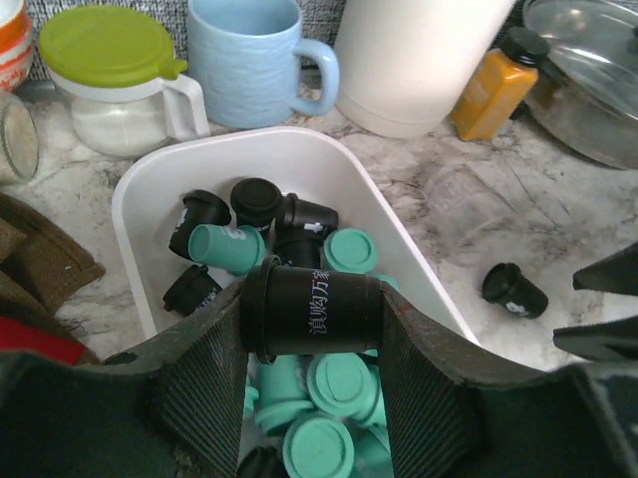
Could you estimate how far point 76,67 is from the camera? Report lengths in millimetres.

246 millimetres or so.

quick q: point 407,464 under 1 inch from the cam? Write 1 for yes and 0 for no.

0

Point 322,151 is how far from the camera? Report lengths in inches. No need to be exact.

Point 322,151 sits about 11 inches away.

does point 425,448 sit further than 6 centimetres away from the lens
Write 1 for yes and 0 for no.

1

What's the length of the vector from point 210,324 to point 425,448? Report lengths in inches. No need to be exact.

Roughly 2 inches.

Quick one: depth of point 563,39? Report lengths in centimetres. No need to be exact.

Point 563,39 sits about 49 centimetres away.

